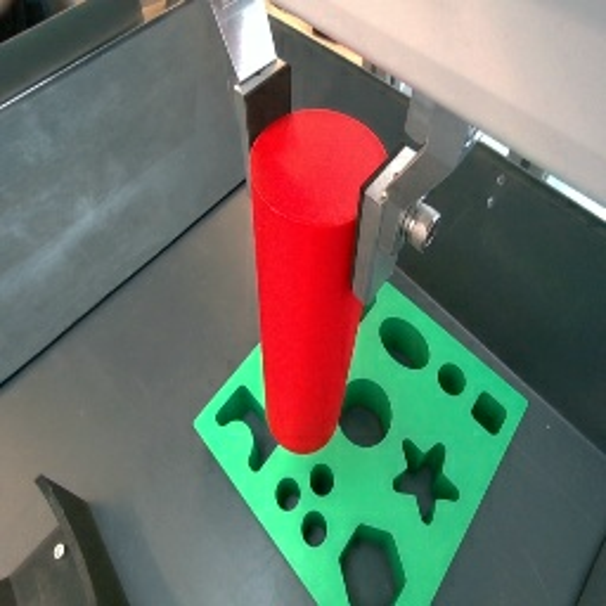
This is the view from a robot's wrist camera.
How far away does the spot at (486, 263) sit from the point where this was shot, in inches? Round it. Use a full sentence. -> The spot at (486, 263) sits 15 in from the camera.
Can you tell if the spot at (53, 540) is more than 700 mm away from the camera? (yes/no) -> no
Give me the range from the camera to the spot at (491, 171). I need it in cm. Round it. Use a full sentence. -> From where the picture was taken, the spot at (491, 171) is about 36 cm away.
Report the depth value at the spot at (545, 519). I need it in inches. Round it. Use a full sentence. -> Measured from the camera, the spot at (545, 519) is 14 in away.
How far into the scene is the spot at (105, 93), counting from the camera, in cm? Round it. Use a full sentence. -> From where the picture was taken, the spot at (105, 93) is about 50 cm away.
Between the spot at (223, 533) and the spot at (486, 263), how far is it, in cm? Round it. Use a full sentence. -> Measured in 3D, the distance from the spot at (486, 263) to the spot at (223, 533) is 34 cm.
